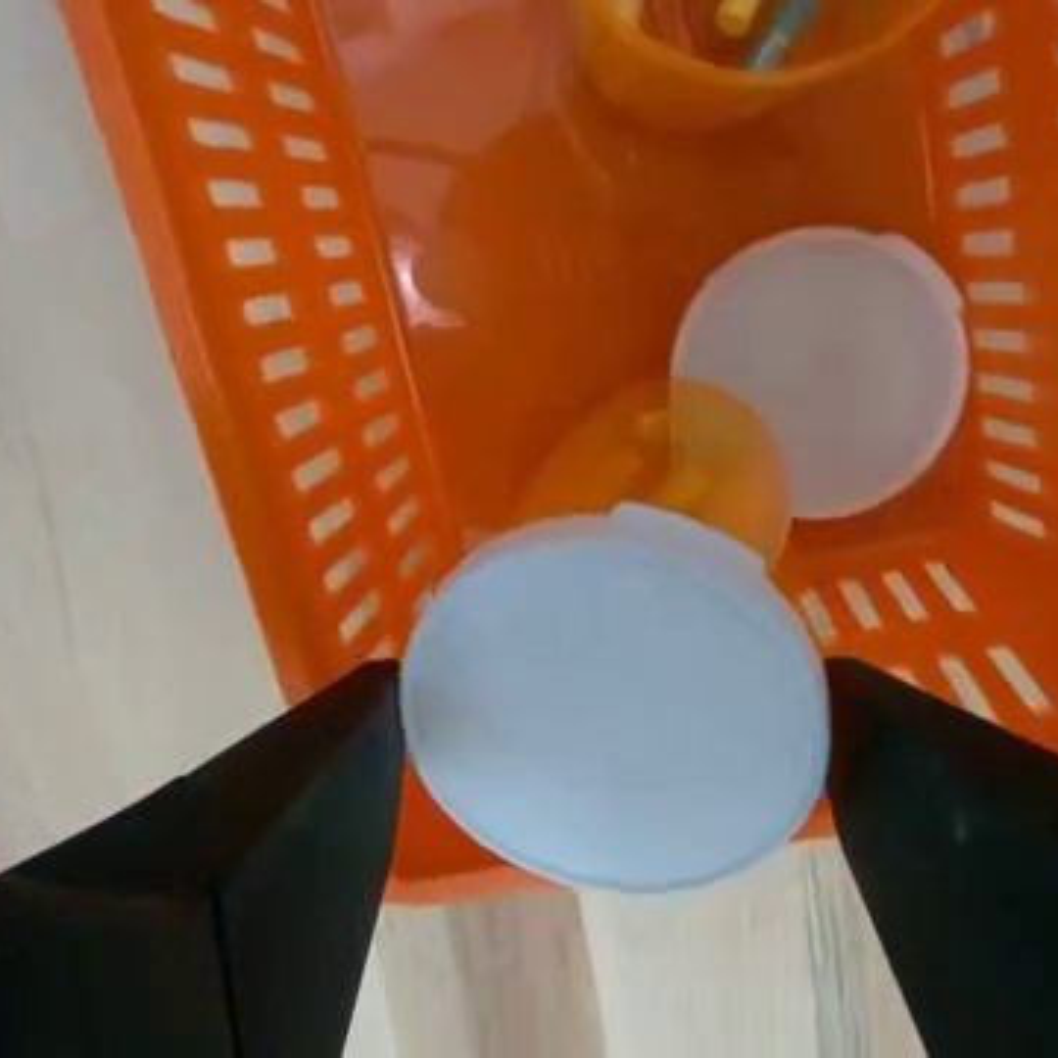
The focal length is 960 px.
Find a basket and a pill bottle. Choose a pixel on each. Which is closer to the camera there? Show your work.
Basket: at (321, 442), depth ≈ 12.3 cm
Pill bottle: at (612, 700), depth ≈ 9.1 cm
Comparison: 9.1 < 12.3
Closer: pill bottle
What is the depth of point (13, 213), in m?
0.156
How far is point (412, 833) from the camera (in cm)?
12.2
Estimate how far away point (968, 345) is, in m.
0.144
